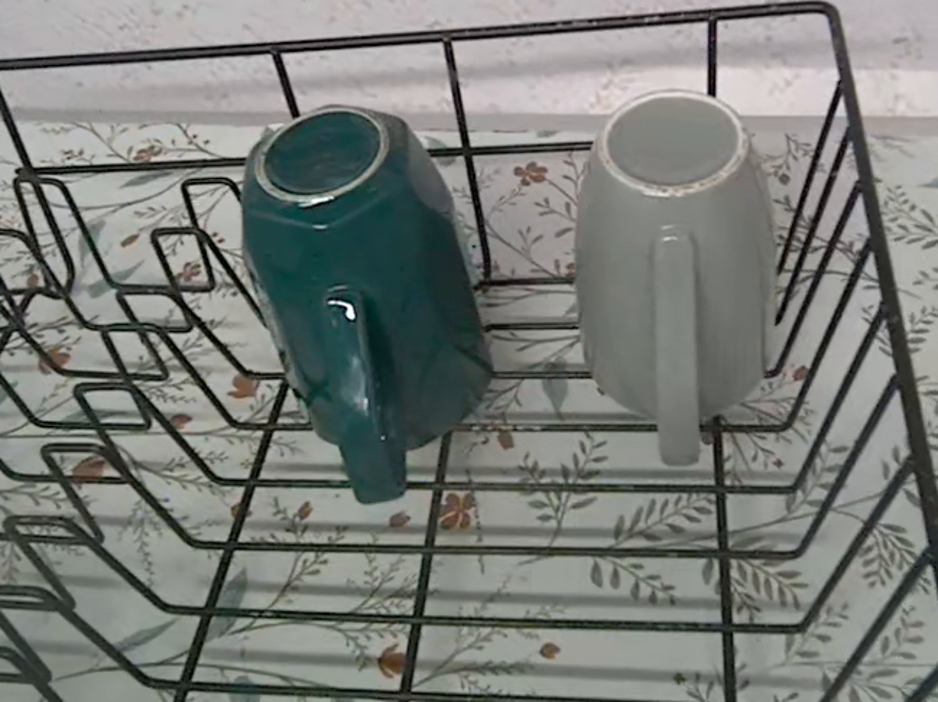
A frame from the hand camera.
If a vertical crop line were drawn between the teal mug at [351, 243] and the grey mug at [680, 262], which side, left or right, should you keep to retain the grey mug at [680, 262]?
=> right
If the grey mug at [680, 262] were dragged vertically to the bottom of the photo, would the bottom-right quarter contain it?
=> yes
